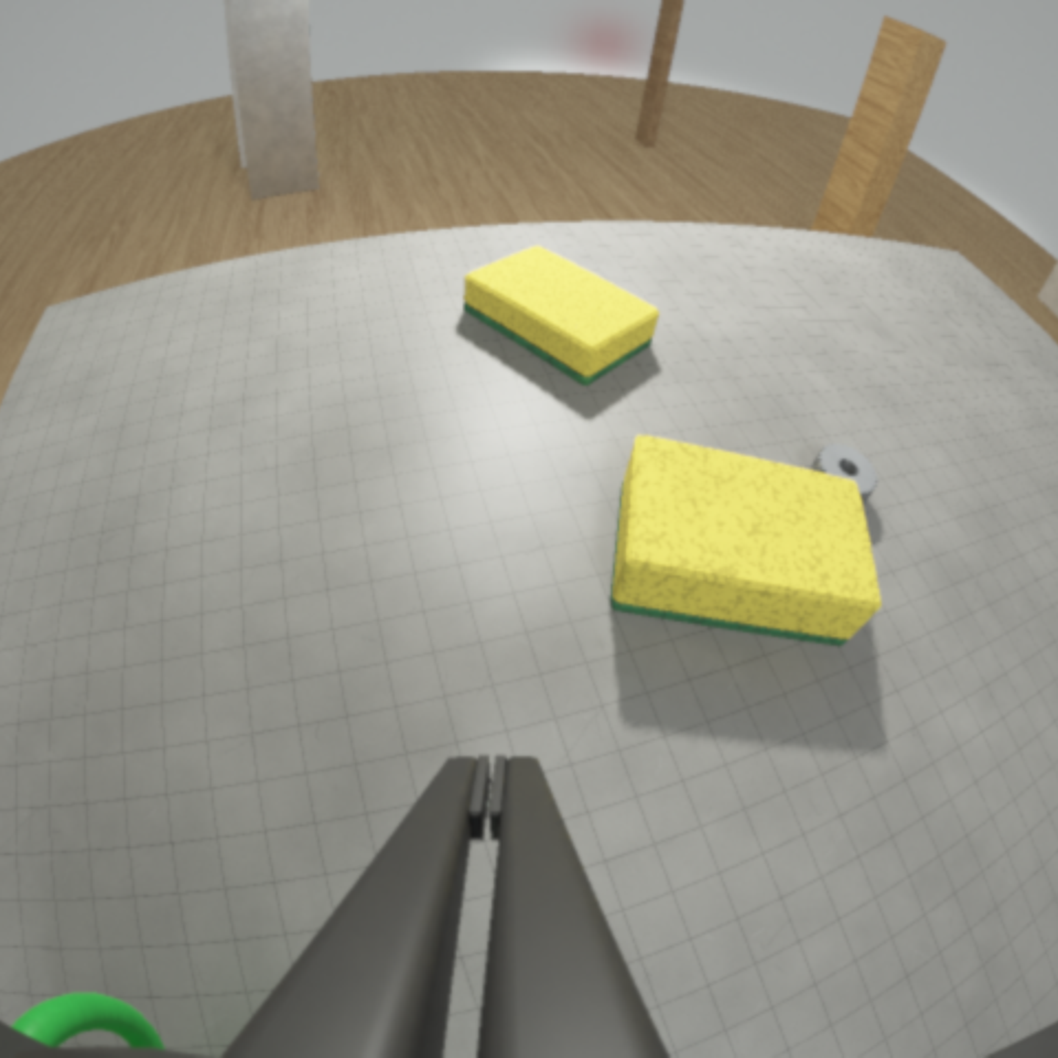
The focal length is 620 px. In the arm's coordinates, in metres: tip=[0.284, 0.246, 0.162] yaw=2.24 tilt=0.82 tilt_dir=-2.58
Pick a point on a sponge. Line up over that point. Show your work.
Sponge: at (741, 545)
Spot straight below the gripper: (486, 839)
Offset right in the image ~ 0.092 m
Offset up in the image ~ 0.097 m
Image right, in the arm's axes = (cos(yaw), sin(yaw)) = (cos(2.24), sin(2.24)) = (-0.620, 0.784)
Image up, in the arm's axes = (-sin(yaw), cos(yaw)) = (-0.784, -0.620)
Move = offset right * image right + offset up * image up = 0.092 * (-0.620, 0.784) + 0.097 * (-0.784, -0.620) = (-0.133, 0.012) m
New position = tip + move = (0.284, 0.246) + (-0.133, 0.012) = (0.151, 0.258) m
Length of the move = sqrt((-0.133)**2 + 0.012**2) = 0.134 m
Lined up before the move (within 0.02 m)? 0.134 >= 0.02, so no
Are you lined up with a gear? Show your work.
Gear: at (847, 466)
Spot straight below the gripper: (486, 839)
Offset right in the image ~ 0.177 m
Offset up in the image ~ 0.165 m
Image right, in the arm's axes = (cos(yaw), sin(yaw)) = (cos(2.24), sin(2.24)) = (-0.620, 0.784)
Image up, in the arm's axes = (-sin(yaw), cos(yaw)) = (-0.784, -0.620)
Move = offset right * image right + offset up * image up = 0.177 * (-0.620, 0.784) + 0.165 * (-0.784, -0.620) = (-0.239, 0.036) m
New position = tip + move = (0.284, 0.246) + (-0.239, 0.036) = (0.045, 0.282) m
Length of the move = sqrt((-0.239)**2 + 0.036**2) = 0.242 m
Lined up (within 0.02 m)? 0.242 >= 0.02, so no
